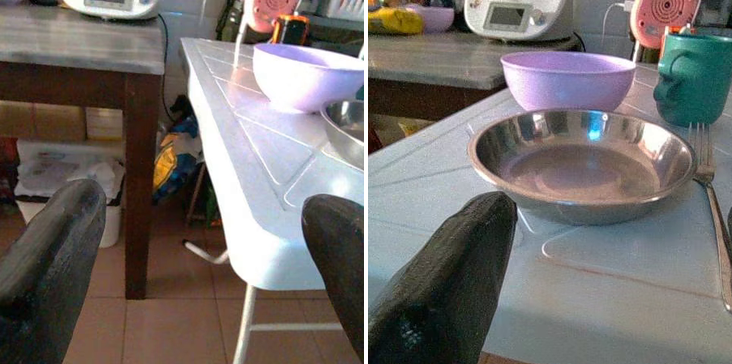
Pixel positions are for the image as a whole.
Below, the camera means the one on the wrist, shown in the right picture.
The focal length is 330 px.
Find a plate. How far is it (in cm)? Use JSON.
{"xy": [583, 163], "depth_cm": 26.8}
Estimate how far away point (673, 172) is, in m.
0.24
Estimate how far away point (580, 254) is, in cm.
17.8
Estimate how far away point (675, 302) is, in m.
0.15
